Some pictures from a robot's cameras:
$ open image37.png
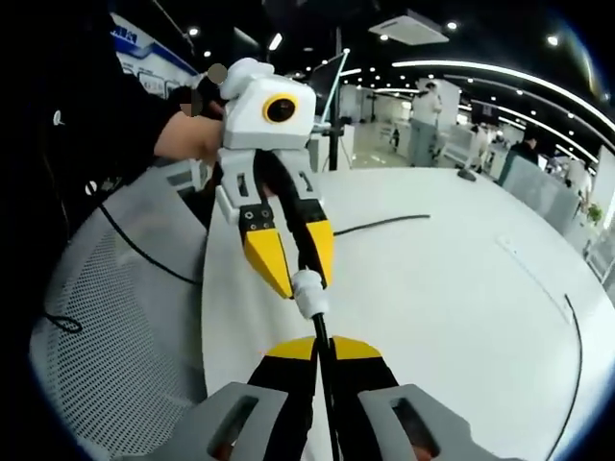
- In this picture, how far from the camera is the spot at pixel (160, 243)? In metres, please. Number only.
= 0.234
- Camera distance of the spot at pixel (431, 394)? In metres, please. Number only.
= 0.135
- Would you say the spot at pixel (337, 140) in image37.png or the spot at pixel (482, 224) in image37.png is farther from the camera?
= spot at pixel (337, 140) in image37.png
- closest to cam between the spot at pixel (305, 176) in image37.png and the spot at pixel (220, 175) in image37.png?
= spot at pixel (220, 175) in image37.png
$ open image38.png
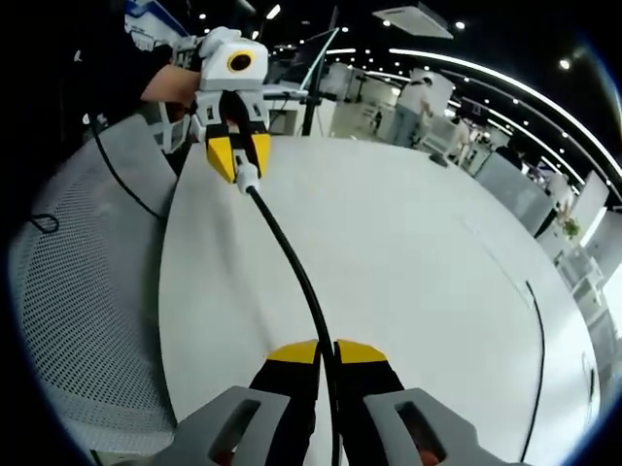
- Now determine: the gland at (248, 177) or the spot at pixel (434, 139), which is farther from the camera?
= spot at pixel (434, 139)
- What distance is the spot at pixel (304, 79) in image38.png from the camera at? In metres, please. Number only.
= 0.471
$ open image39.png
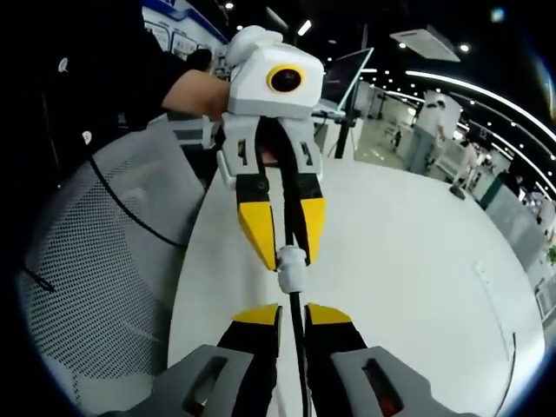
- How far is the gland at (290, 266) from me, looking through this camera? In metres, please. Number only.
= 0.119
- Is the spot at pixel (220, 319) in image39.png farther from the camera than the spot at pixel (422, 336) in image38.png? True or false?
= false
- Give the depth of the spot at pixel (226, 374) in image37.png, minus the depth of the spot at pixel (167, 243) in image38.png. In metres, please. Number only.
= -0.061
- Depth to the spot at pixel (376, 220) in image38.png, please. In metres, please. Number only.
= 0.340
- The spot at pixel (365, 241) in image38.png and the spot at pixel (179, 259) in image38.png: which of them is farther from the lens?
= spot at pixel (365, 241) in image38.png
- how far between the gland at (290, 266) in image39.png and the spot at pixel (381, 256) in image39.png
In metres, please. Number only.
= 0.214
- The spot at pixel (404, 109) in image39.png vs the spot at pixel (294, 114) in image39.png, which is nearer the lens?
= spot at pixel (294, 114) in image39.png
